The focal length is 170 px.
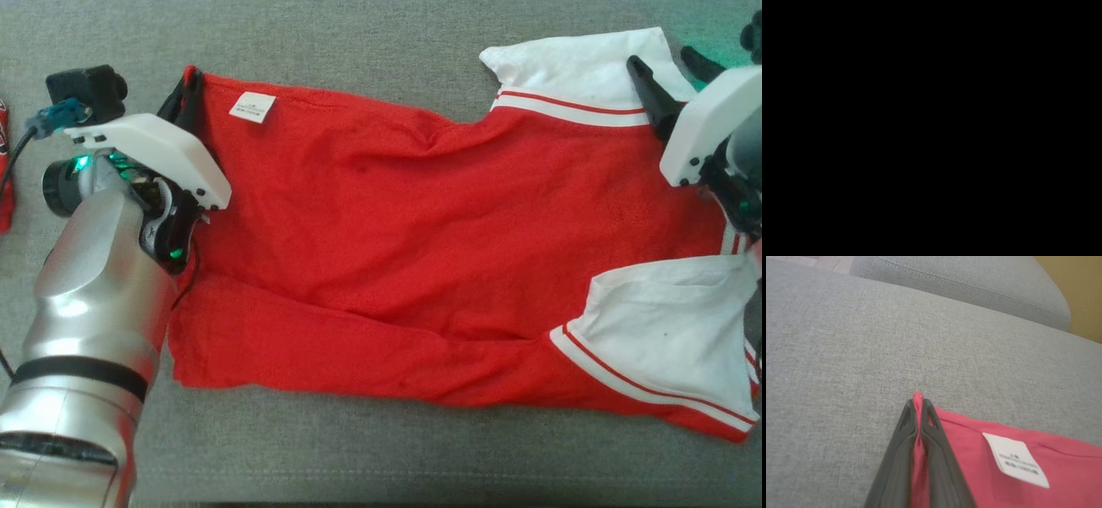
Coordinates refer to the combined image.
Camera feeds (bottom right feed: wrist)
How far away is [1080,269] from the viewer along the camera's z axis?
1.695ft

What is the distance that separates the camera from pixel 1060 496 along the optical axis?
0.316 feet

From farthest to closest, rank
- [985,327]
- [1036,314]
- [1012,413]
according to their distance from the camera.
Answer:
[1036,314] → [985,327] → [1012,413]

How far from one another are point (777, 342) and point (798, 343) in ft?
0.04

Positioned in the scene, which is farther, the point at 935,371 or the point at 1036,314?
the point at 1036,314

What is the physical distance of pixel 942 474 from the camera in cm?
5.9

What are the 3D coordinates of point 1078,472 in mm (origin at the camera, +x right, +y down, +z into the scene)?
(91, 57, 108)

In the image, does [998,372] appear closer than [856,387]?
No

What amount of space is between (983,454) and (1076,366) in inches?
7.24

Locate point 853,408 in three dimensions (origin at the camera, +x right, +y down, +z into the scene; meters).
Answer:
(-0.046, 0.015, 0.093)

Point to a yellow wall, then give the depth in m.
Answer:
(1097, 291), 0.471 m

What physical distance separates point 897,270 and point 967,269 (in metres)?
0.14

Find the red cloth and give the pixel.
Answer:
[1008,479]

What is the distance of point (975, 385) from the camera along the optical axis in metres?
0.13

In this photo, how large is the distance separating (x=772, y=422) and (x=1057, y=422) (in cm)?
18.9

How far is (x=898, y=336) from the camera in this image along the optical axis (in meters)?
0.14

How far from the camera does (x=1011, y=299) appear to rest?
0.39 meters

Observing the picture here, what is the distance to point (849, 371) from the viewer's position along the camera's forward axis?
10.6 centimetres

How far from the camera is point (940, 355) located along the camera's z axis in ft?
0.46

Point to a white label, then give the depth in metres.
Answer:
[1015,459], 0.092 metres
